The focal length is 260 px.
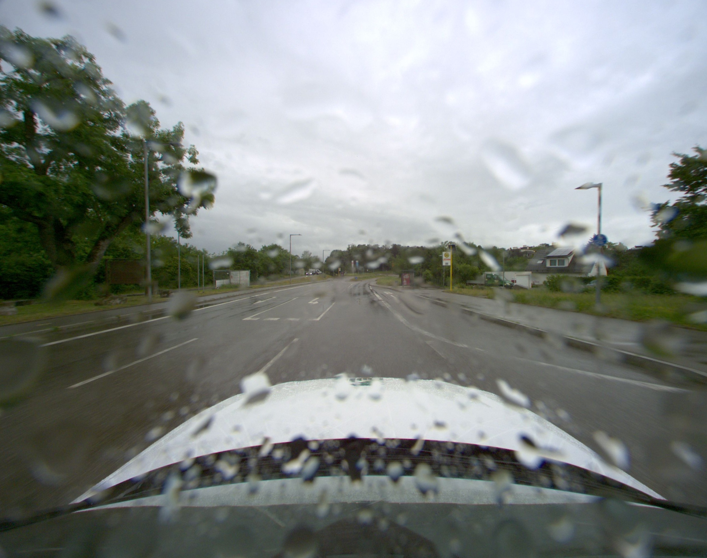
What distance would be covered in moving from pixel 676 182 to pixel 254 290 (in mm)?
27972

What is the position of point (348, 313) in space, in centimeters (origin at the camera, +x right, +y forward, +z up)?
(-37, 1055, -141)

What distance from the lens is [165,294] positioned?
16.8 meters

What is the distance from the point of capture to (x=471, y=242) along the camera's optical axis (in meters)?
66.1

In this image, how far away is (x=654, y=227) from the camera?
15.1m

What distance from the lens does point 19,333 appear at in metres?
6.95

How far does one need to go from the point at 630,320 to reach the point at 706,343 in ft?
7.97

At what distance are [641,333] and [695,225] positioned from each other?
14990 millimetres

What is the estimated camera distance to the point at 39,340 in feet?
20.2

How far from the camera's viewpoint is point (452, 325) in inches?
304

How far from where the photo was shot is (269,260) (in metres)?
57.7

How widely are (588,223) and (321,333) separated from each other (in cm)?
984

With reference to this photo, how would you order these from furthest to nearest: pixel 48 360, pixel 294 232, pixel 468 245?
pixel 468 245 > pixel 294 232 > pixel 48 360

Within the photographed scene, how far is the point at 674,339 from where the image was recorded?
5116 millimetres

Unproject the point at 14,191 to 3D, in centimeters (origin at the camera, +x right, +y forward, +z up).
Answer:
(-1177, 904, 291)

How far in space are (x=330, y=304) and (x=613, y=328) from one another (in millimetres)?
10612

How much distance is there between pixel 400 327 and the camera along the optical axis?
24.5ft

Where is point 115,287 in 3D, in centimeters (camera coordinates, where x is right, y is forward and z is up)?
(-2450, 2666, -96)

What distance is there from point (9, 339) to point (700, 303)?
703 inches

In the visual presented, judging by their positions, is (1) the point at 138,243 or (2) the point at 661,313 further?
(1) the point at 138,243

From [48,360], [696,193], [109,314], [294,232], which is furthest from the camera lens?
[294,232]

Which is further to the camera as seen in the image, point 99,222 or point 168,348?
point 99,222

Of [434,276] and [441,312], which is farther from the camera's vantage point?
[434,276]
